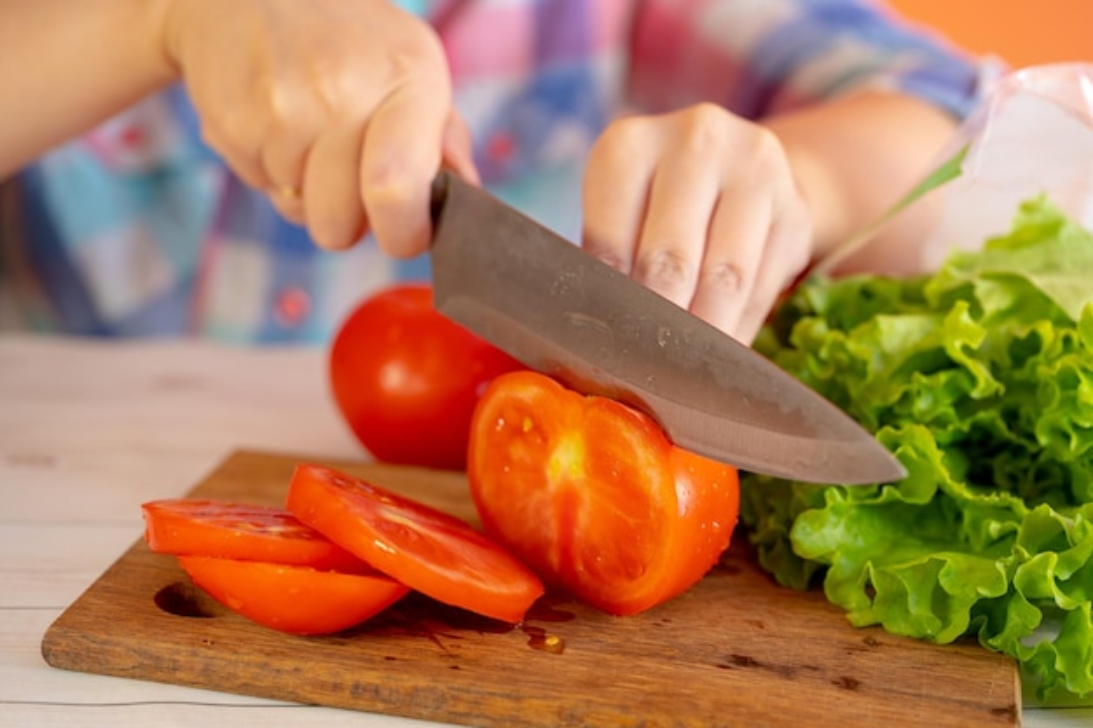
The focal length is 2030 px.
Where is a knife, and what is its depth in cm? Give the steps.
Location: (634, 346)
Endpoints: (435, 234), (900, 479)
Size in the image = sqrt((900 - 435)^2 + (479 - 234)^2) = 526 px
Actual size ≈ 16.4 cm
Distance = focal length * actual size / size in the image = 2030 * 16.4 / 526 = 63.3 cm
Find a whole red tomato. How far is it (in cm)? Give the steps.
Location: (411, 377)
Endpoints: (376, 294), (447, 468)
Size in the image = sqrt((447 - 376)^2 + (468 - 294)^2) = 188 px
Actual size ≈ 7.1 cm
Distance = focal length * actual size / size in the image = 2030 * 7.1 / 188 = 76.7 cm
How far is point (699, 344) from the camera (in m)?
0.619
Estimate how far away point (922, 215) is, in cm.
77.3
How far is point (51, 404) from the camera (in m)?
0.835
